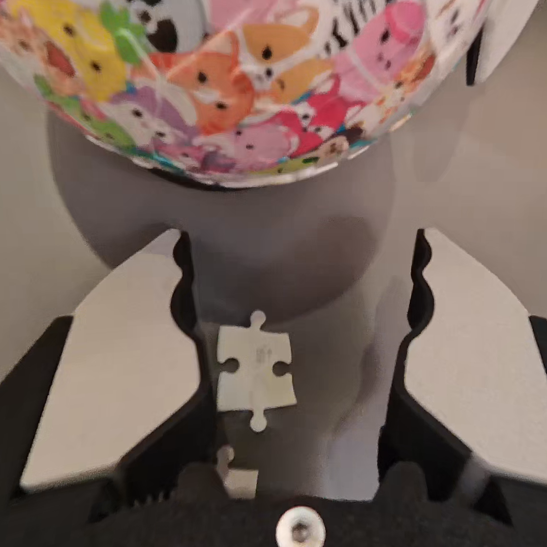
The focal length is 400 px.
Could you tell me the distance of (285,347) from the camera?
0.478 ft

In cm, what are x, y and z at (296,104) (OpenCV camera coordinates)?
(0.5, -3.0, 6.8)

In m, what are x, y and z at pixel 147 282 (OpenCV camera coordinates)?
(-0.030, 0.002, 0.102)

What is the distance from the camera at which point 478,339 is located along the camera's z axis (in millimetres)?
79

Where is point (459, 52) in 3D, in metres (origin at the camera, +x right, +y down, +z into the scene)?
(0.040, -0.047, 0.079)

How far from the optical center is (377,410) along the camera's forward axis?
5.97 inches

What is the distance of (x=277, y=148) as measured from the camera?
0.079 meters

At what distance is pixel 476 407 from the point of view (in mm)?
66

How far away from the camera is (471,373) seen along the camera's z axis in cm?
7.2

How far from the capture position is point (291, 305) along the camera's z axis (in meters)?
0.152

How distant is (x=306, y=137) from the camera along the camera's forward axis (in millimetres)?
77

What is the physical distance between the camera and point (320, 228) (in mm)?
160
